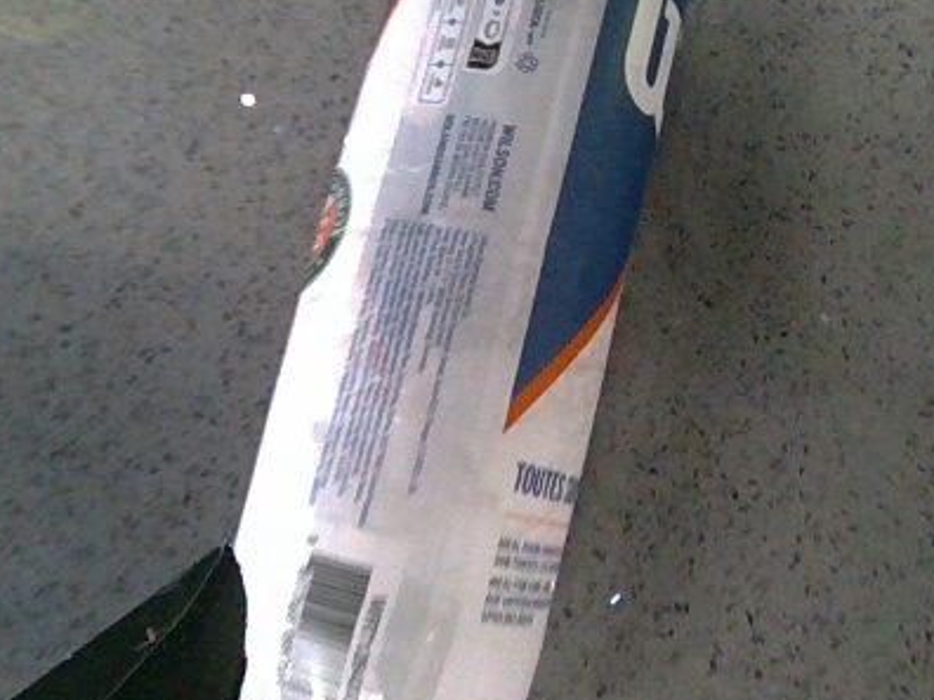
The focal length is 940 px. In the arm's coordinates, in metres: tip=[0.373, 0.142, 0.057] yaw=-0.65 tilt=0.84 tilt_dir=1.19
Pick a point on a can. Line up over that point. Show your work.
Can: pixel (472, 314)
Spot straight below the gripper: (734, 610)
Error right in the image ≈ -0.044 m
Error up in the image ≈ 0.057 m
Image right, in the arm's axes = (cos(yaw), sin(yaw)) = (cos(-0.65), sin(-0.65)) = (0.796, -0.605)
Image up, in the arm's axes = (-sin(yaw), cos(yaw)) = (0.605, 0.796)
Move = error right × image right + error up × image up = -0.044 × (0.796, -0.605) + 0.057 × (0.605, 0.796) = (-0.001, 0.072) m
Goal = tip + move = (0.373, 0.142) + (-0.001, 0.072) = (0.372, 0.214) m
Distance to move = √((-0.001)² + 0.072²) = 0.072 m
Lined up to begin with (within 0.02 m)? 0.072 ≥ 0.02, so no
